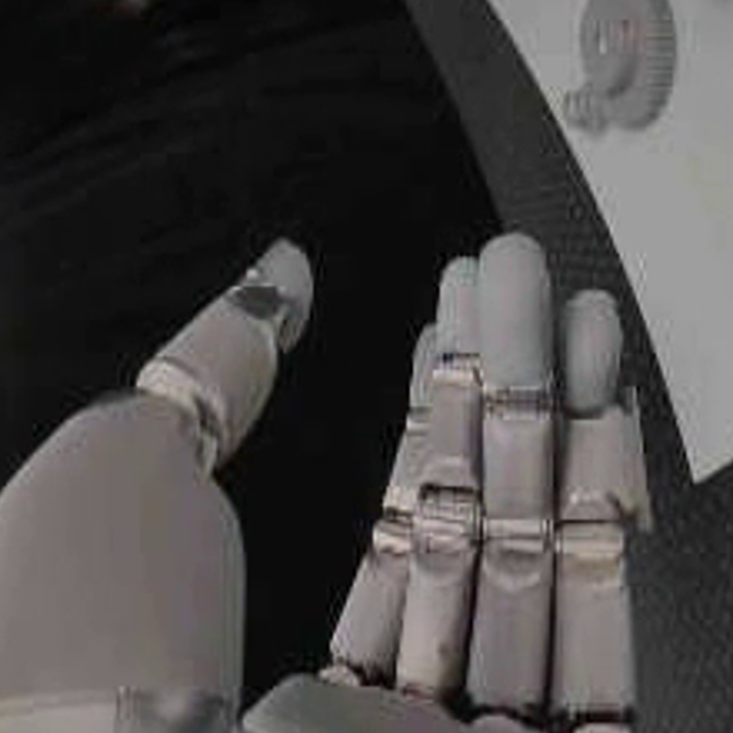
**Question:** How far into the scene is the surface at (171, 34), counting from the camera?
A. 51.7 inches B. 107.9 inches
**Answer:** A

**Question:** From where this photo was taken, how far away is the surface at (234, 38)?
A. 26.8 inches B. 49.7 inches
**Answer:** B

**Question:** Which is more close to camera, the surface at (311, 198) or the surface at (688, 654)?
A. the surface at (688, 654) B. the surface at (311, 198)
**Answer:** A

